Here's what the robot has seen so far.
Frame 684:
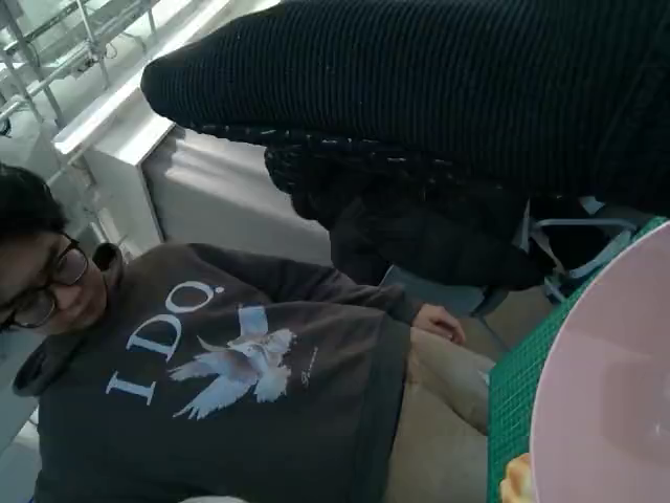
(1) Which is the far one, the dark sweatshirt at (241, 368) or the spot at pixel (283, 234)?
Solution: spot at pixel (283, 234)
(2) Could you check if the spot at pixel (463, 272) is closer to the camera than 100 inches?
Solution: Yes.
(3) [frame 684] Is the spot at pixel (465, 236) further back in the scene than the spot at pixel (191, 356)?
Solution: Yes.
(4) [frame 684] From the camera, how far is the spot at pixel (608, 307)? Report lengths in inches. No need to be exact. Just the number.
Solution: 10
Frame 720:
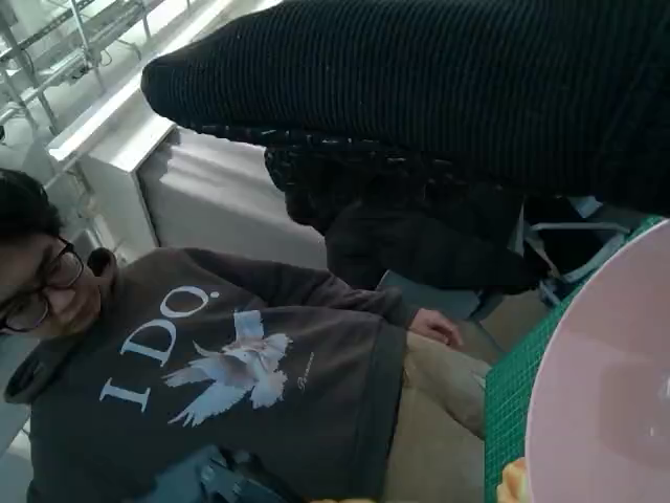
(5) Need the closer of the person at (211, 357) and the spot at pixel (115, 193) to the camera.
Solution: person at (211, 357)
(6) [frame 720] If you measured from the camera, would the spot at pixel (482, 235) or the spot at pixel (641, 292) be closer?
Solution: spot at pixel (641, 292)
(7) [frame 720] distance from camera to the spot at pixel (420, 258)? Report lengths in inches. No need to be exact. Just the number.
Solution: 48
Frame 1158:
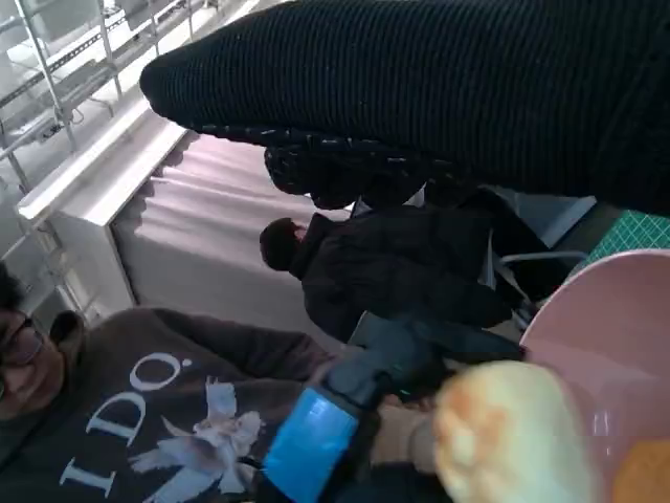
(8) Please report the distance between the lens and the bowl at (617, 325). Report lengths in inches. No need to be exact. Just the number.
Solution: 10
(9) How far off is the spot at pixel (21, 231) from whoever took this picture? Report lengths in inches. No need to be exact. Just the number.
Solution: 111
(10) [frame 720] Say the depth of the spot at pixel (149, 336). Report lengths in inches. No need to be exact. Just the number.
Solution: 22
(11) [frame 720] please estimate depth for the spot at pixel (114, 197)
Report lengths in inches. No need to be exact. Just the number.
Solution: 128
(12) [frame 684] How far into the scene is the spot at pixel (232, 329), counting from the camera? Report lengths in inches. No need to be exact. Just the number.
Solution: 23
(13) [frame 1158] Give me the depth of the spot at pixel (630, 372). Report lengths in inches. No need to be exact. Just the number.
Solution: 10
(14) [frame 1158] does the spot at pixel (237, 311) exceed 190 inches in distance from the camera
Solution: No.
